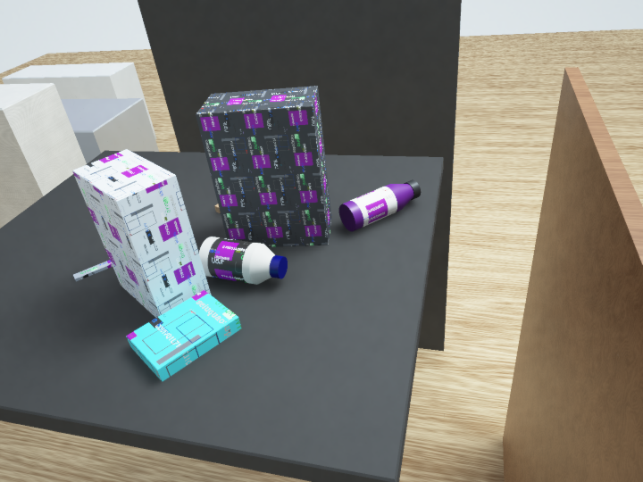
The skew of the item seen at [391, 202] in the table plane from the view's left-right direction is 32 degrees.
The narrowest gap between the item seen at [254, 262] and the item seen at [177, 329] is 31 millimetres.
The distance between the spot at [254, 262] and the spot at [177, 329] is 128 millimetres.
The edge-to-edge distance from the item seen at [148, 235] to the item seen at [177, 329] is 5 millimetres.
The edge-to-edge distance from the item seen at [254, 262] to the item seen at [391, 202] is 129 millimetres.
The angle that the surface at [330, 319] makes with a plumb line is 90 degrees.
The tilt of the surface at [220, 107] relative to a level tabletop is 0 degrees.
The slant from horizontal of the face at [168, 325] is 0 degrees.
